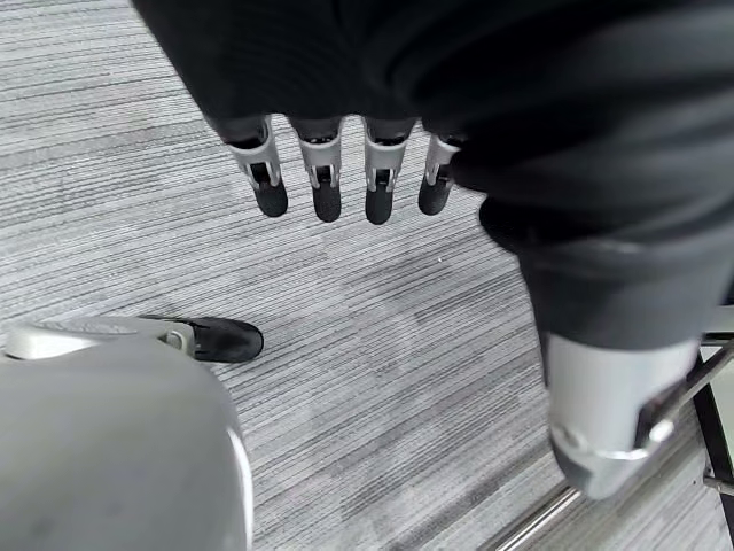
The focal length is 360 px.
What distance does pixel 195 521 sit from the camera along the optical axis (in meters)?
0.132

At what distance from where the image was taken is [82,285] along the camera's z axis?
50.7 cm

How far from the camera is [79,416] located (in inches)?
5.12

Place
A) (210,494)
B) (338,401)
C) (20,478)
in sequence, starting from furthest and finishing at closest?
(338,401) > (210,494) > (20,478)

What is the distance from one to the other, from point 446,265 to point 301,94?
2.217 ft

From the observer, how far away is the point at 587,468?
0.063 metres

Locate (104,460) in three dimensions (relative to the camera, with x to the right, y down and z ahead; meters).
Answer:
(-0.090, 0.054, 0.119)

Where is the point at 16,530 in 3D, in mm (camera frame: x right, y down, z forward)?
(-94, 61, 91)

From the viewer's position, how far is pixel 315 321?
2.036ft

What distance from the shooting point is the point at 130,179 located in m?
0.538

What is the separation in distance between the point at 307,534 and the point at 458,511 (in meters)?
0.289

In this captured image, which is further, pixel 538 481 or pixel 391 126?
pixel 538 481

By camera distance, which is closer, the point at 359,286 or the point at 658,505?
the point at 359,286

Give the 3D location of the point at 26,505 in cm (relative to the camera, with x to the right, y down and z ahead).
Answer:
(-9.6, 5.7, 9.6)

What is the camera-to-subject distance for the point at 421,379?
687 millimetres

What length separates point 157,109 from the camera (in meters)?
0.559

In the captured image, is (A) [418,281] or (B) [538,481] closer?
(A) [418,281]

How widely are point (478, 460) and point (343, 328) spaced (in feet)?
1.264

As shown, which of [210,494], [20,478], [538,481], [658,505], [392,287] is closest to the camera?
[20,478]

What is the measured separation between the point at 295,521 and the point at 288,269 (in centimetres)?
41.1

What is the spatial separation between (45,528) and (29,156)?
0.619 m

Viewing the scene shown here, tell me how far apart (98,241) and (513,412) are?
0.802 m

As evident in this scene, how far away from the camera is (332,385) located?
62.2 centimetres
